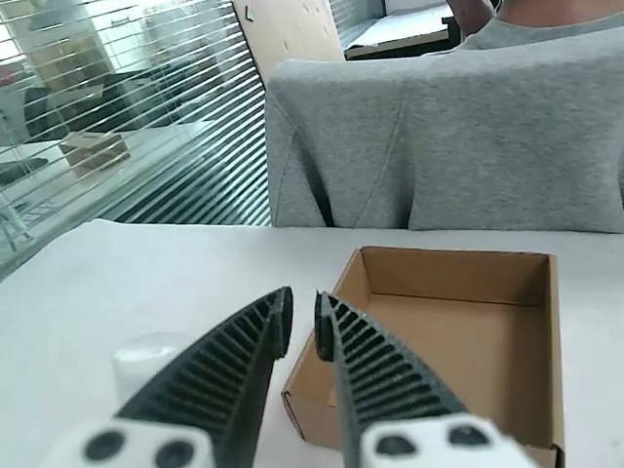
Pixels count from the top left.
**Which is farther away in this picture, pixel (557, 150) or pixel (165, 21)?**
Pixel (165, 21)

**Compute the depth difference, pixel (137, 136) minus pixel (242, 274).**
56.2 cm

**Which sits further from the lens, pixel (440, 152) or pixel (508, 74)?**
Pixel (440, 152)

